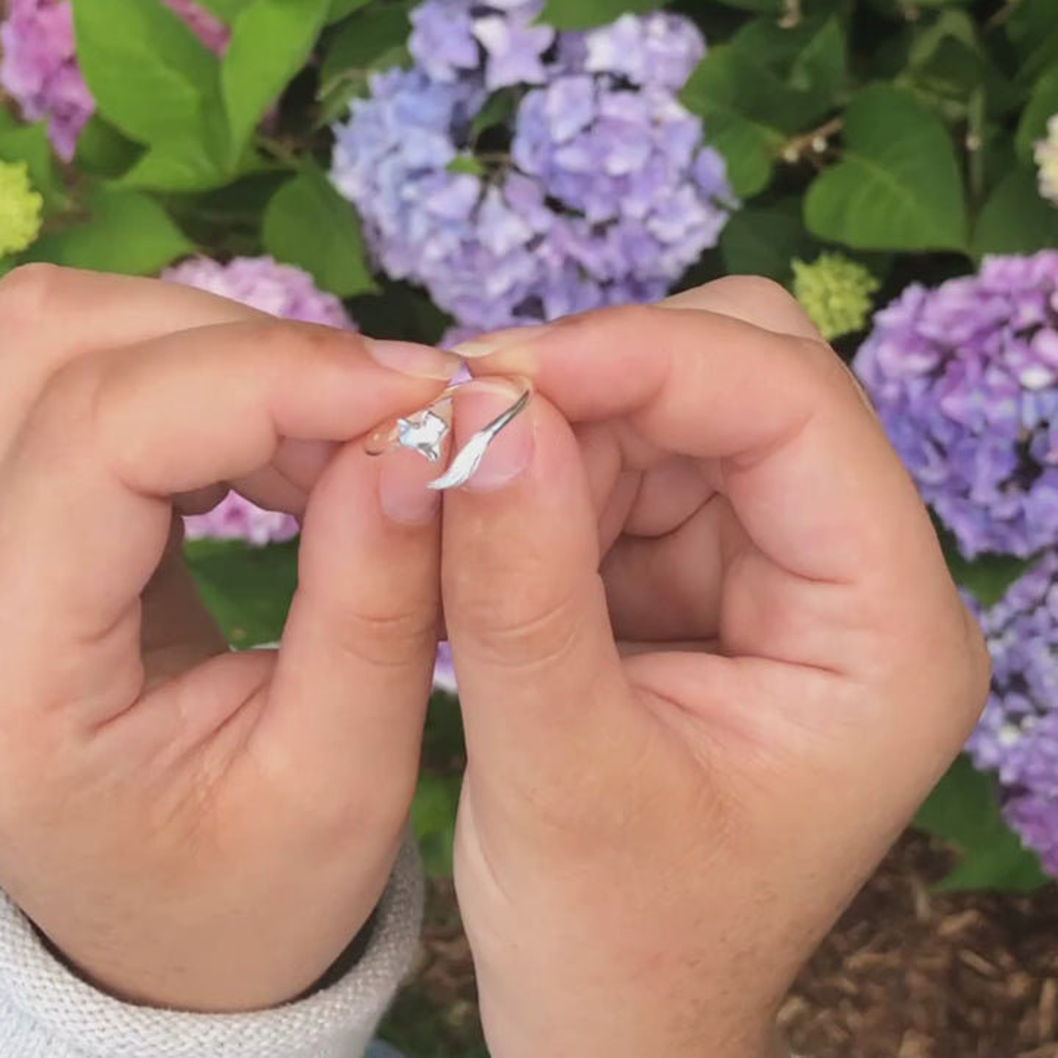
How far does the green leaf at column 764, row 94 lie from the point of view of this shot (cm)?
Approximately 77.3 cm.
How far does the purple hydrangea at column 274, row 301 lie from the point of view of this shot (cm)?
Approximately 78.7 cm.
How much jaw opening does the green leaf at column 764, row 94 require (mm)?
About 57 mm across.
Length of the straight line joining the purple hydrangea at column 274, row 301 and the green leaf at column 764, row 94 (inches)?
Straight line: 7.2 in.
